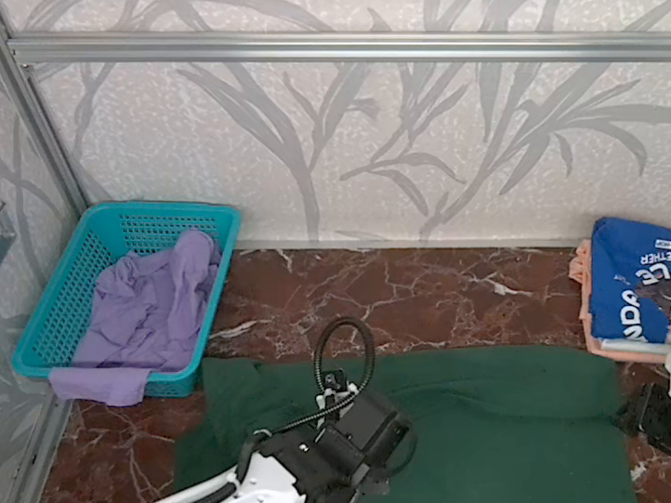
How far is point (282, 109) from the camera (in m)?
1.068
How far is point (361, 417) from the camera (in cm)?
67.9
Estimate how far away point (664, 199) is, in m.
1.222
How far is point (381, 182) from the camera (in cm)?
118.5
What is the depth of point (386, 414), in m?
0.673
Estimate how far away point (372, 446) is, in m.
0.676
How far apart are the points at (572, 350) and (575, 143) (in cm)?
34.0
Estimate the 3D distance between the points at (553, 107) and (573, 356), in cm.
39.6
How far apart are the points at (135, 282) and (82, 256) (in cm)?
9.2
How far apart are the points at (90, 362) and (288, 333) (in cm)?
30.7
